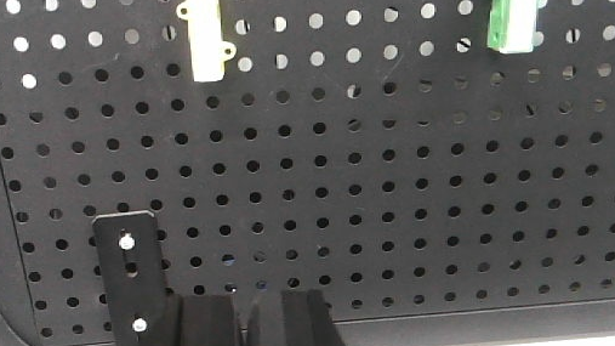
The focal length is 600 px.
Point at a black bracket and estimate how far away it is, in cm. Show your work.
Pixel: (130, 281)
Opposite edges: (106, 289), (165, 278)
Size in pixels = √((165 − 106)² + (289 − 278)²) = 60 px
Real size ≈ 3.0 cm
Distance from the camera = focal length × real size ÷ size in pixels = 600 × 3.0 ÷ 60 = 30.0 cm
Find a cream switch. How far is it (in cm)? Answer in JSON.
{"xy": [205, 30], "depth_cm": 24.2}
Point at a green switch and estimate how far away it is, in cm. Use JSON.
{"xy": [512, 5], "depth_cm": 24.2}
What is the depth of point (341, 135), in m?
0.28
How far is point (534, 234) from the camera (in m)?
0.30
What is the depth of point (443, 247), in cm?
29.8
